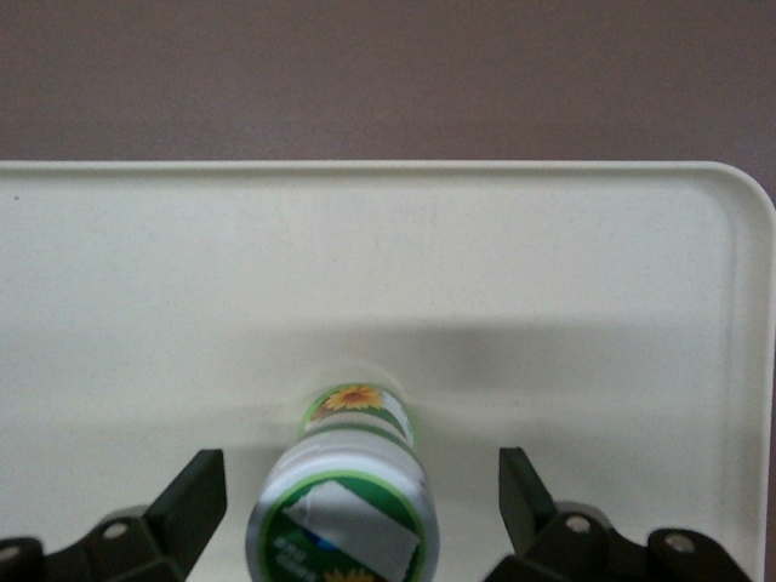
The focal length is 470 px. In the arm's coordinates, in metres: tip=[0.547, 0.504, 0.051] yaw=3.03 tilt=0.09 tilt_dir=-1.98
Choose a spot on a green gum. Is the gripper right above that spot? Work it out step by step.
Green gum: at (346, 497)
Spot straight below the gripper: (364, 452)
Gap right in the image: about -0.004 m
Gap up in the image: about -0.001 m
Image right, in the arm's axes = (cos(yaw), sin(yaw)) = (cos(3.03), sin(3.03)) = (-0.994, 0.111)
Image up, in the arm's axes = (-sin(yaw), cos(yaw)) = (-0.111, -0.994)
Move = gap right * image right + gap up * image up = -0.004 * (-0.994, 0.111) + (-0.001) * (-0.111, -0.994) = (0.004, 0.001) m
New position = tip + move = (0.547, 0.504) + (0.004, 0.001) = (0.551, 0.505) m
Length of the move = sqrt(0.004^2 + 0.001^2) = 0.004 m
Lined up (within 0.02 m)? 0.004 < 0.02, so yes
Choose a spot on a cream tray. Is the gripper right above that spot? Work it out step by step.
Cream tray: at (485, 279)
Spot straight below the gripper: (364, 452)
Gap right in the image: about 0.053 m
Gap up in the image: about 0.055 m
Image right, in the arm's axes = (cos(yaw), sin(yaw)) = (cos(3.03), sin(3.03)) = (-0.994, 0.111)
Image up, in the arm's axes = (-sin(yaw), cos(yaw)) = (-0.111, -0.994)
Move = gap right * image right + gap up * image up = 0.053 * (-0.994, 0.111) + 0.055 * (-0.111, -0.994) = (-0.059, -0.049) m
New position = tip + move = (0.547, 0.504) + (-0.059, -0.049) = (0.488, 0.455) m
Length of the move = sqrt((-0.059)^2 + (-0.049)^2) = 0.077 m
Lined up (within 0.02 m)? 0.077 >= 0.02, so no
